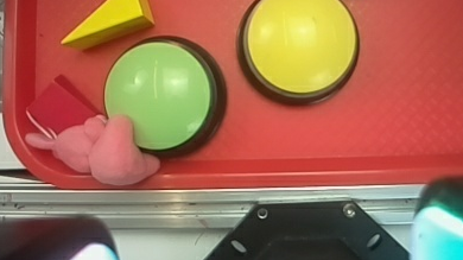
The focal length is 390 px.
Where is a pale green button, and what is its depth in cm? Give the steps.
Location: (159, 90)
Opposite edges: (121, 56), (197, 131)
Size in the image = sqrt((197 - 121)^2 + (131 - 56)^2) = 107 px
Actual size: about 7.0 cm
Distance from the camera = focal length * actual size / size in the image = 390 * 7.0 / 107 = 25.5 cm
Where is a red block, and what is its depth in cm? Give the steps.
Location: (57, 103)
Opposite edges: (45, 128), (80, 93)
Size in the image = sqrt((80 - 45)^2 + (128 - 93)^2) = 49 px
Actual size: about 3.5 cm
Distance from the camera = focal length * actual size / size in the image = 390 * 3.5 / 49 = 27.9 cm
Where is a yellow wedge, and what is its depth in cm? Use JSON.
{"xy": [112, 16], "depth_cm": 25.7}
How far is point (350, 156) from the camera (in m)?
0.283
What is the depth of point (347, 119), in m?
0.284
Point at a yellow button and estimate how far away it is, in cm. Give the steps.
Location: (302, 38)
Opposite edges: (239, 43), (357, 43)
Size in the image = 357 - 239 = 118 px
Actual size: about 8.0 cm
Distance from the camera = focal length * actual size / size in the image = 390 * 8.0 / 118 = 26.4 cm
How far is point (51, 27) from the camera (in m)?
0.285
